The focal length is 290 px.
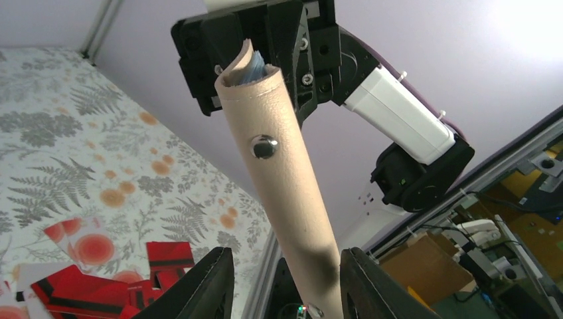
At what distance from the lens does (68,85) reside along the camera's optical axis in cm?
63.7

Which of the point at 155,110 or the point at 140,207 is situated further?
the point at 155,110

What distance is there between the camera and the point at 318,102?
0.198 meters

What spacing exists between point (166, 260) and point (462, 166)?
49.0 centimetres

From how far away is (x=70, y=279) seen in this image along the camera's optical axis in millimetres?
386

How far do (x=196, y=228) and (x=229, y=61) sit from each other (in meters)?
0.517

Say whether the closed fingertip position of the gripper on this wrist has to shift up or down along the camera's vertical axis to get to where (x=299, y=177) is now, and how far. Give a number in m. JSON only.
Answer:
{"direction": "up", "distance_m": 0.029}

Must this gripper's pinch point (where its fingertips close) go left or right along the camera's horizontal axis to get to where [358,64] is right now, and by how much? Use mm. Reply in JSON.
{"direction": "right", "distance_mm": 69}

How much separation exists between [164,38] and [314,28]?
708mm

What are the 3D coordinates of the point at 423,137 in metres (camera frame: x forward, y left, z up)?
(0.354, -0.175, 0.026)

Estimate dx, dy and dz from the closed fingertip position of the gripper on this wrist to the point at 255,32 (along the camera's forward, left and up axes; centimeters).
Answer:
(6.7, 1.7, 10.6)

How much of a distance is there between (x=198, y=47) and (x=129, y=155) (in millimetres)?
526

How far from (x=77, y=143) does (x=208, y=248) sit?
1.059 feet

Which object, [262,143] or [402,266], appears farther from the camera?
[402,266]

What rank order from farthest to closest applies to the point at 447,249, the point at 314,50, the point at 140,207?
1. the point at 447,249
2. the point at 140,207
3. the point at 314,50

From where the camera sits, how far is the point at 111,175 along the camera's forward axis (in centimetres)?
54.8

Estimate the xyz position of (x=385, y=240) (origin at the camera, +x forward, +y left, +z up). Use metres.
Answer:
(0.869, -0.312, -0.247)

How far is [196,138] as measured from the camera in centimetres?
85.0

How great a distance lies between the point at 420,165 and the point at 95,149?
58.7 cm

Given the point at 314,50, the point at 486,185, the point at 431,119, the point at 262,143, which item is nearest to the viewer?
the point at 262,143

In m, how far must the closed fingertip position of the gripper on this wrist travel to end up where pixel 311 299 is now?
0.021

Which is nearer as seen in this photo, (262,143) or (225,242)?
(262,143)

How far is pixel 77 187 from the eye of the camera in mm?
485

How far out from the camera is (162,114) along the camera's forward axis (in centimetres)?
82.7

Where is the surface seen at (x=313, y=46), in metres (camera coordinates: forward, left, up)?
(0.184, -0.019, 0.072)

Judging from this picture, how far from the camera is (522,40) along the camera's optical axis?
2.086ft

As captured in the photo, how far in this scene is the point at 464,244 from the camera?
80.1 cm
